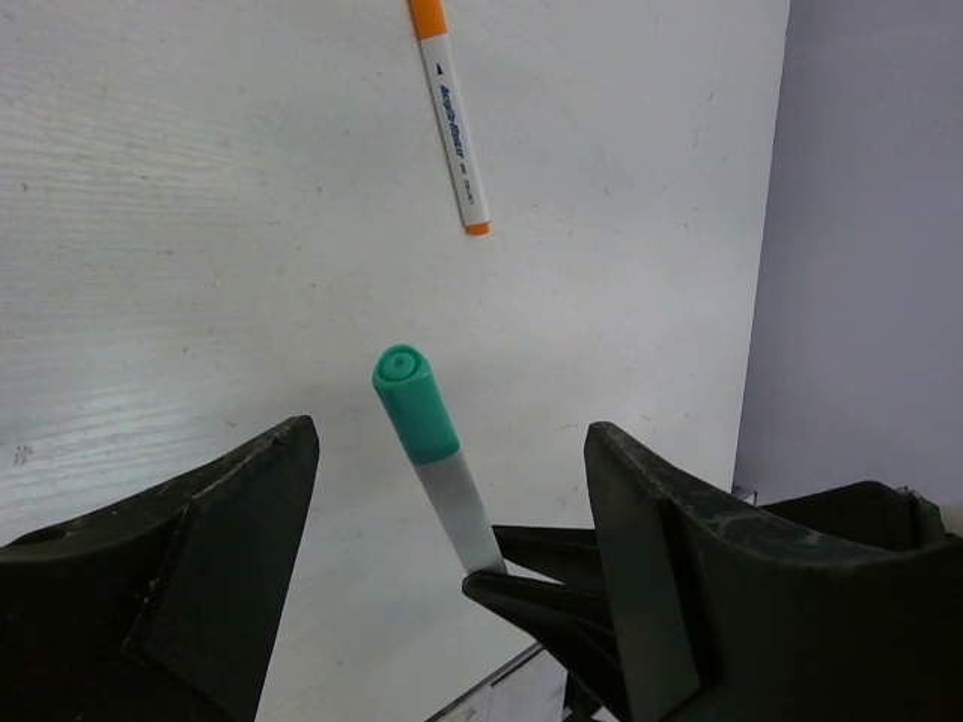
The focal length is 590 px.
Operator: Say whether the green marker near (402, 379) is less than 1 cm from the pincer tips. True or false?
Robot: false
